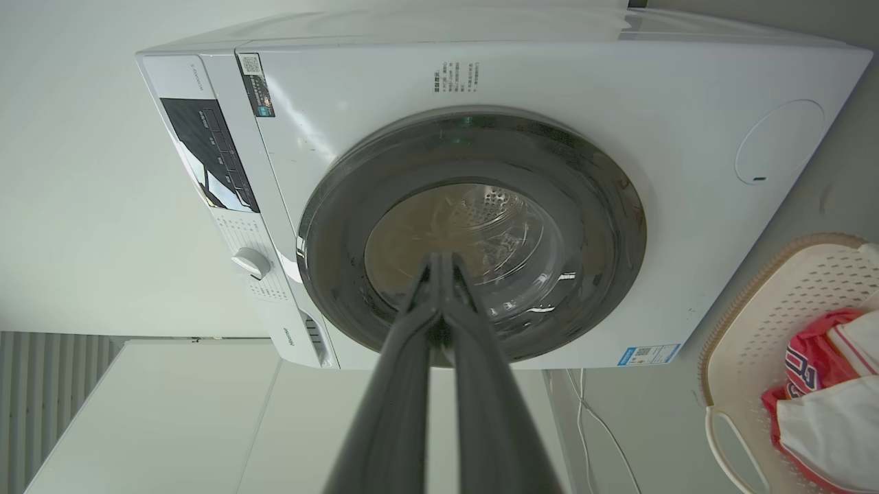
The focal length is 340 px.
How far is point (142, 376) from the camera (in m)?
1.501
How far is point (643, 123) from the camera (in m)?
0.387
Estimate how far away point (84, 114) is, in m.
0.934
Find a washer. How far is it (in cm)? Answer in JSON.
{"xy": [572, 143], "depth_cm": 36.3}
